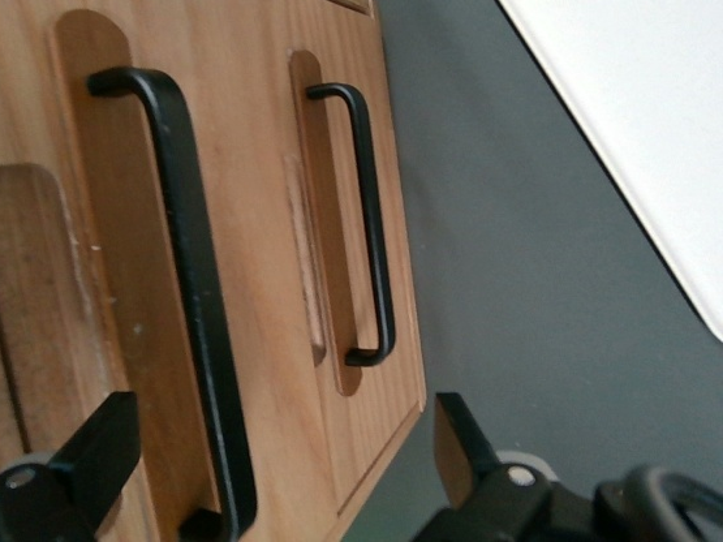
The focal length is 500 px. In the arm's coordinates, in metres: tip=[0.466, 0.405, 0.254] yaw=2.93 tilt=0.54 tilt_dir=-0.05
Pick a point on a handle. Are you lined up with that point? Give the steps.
Handle: pixel (180, 176)
Spot straight below the gripper: (481, 230)
Offset right in the image ≈ -0.030 m
Offset up in the image ≈ 0.069 m
Image right, in the arm's axes = (cos(yaw), sin(yaw)) = (cos(2.93), sin(2.93)) = (-0.978, 0.210)
Image up, in the arm's axes = (-sin(yaw), cos(yaw)) = (-0.210, -0.978)
Move = offset right * image right + offset up * image up = -0.030 * (-0.978, 0.210) + 0.069 * (-0.210, -0.978) = (0.015, -0.074) m
New position = tip + move = (0.466, 0.405) + (0.015, -0.074) = (0.481, 0.331) m
Distance to move = sqrt(0.015^2 + (-0.074)^2) = 0.076 m
Lined up (within 0.02 m)? 0.076 >= 0.02, so no
